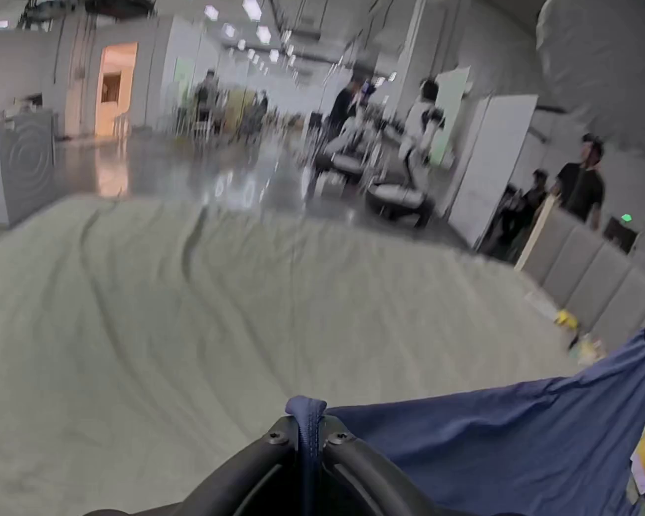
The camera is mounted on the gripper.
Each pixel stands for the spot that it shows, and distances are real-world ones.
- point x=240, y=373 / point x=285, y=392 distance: 0.066 meters.
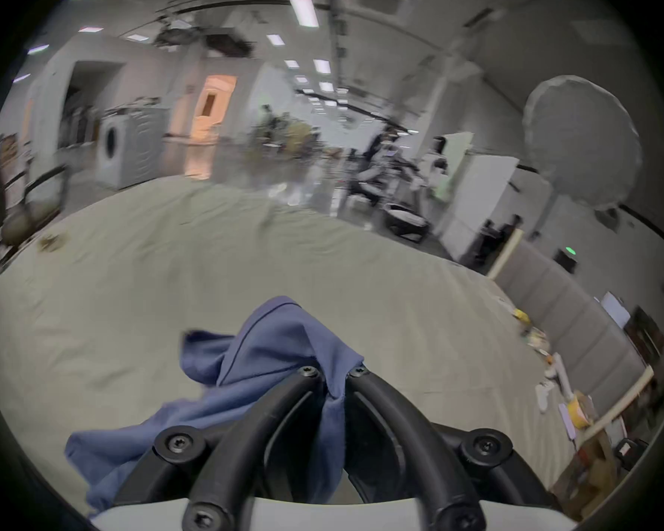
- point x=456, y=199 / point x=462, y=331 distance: 3.502 meters.
